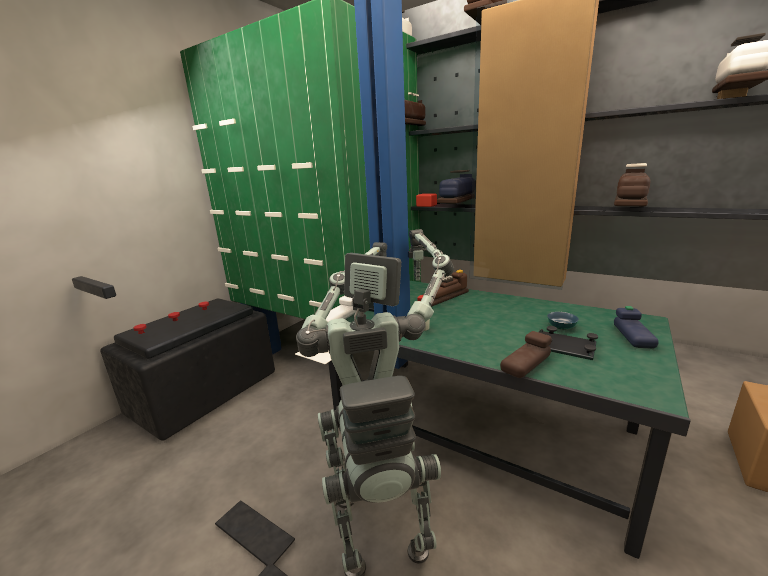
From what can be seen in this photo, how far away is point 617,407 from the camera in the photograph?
1338 mm

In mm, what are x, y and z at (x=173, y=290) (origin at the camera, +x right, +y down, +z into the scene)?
(-1649, 20, 2829)

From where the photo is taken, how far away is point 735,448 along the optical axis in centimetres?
200.1

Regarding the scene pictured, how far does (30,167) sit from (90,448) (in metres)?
1.735

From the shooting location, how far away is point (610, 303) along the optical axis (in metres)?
3.373

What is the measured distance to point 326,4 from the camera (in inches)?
72.75

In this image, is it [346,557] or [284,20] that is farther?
[284,20]

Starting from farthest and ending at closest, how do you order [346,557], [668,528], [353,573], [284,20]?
[284,20] → [668,528] → [353,573] → [346,557]

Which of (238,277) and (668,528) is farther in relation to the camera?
(238,277)

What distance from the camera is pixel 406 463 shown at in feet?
4.340

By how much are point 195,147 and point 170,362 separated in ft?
5.456

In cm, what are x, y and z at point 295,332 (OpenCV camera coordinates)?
(-92.6, 46.5, 377.7)

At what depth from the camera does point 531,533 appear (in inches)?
64.70

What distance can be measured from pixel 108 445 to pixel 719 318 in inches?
182.76

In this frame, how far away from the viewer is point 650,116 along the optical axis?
6.687 feet

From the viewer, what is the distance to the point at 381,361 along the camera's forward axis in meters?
1.462

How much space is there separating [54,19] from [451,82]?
2.409 meters

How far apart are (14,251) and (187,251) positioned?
38.90 inches

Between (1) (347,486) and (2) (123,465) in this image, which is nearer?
(1) (347,486)

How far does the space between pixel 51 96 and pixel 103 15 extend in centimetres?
62.7

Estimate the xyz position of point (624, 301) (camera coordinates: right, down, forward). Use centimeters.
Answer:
(220.2, 12.4, 330.6)

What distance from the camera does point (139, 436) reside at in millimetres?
2389

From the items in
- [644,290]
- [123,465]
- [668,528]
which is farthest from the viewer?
[644,290]
